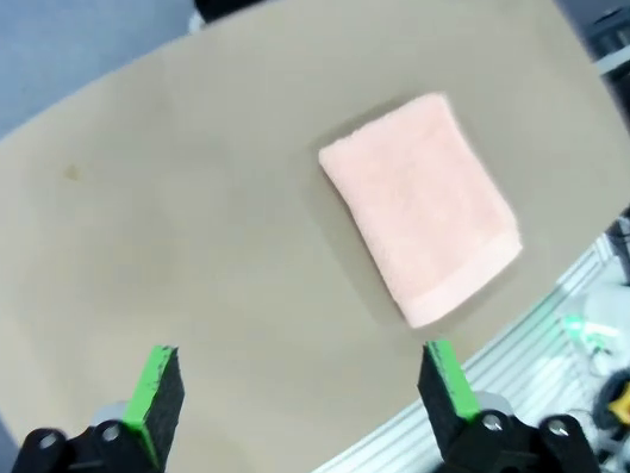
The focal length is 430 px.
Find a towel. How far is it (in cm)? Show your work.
Pixel: (437, 225)
Edge pixels: (379, 119), (473, 293)
Apparent size = sqrt((473 - 379)^2 + (293 - 119)^2) = 198 px
Physical size: about 25.4 cm
Depth = focal length * physical size / apparent size = 430 * 25.4 / 198 = 55.2 cm
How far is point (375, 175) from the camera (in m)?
0.515
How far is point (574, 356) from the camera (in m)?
0.789
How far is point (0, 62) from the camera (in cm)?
129.2
